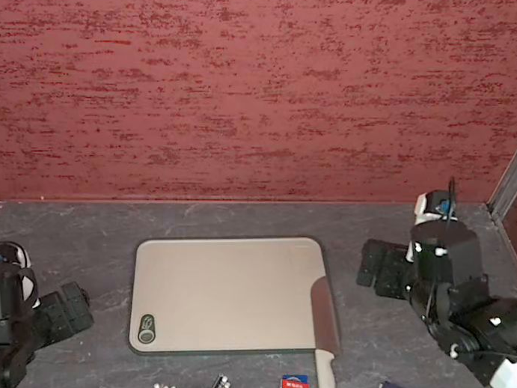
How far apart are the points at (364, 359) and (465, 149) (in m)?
0.521
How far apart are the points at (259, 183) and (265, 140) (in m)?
0.124
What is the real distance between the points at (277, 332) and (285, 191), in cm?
38.2
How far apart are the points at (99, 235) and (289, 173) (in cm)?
44.2
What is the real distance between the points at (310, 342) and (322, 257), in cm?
20.7
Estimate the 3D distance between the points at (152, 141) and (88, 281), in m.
0.320
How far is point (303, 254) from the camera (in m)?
1.144
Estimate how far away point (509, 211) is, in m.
1.247
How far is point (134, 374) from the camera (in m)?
0.970
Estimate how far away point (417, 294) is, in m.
0.631
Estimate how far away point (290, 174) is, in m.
1.208
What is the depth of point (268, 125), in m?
1.106
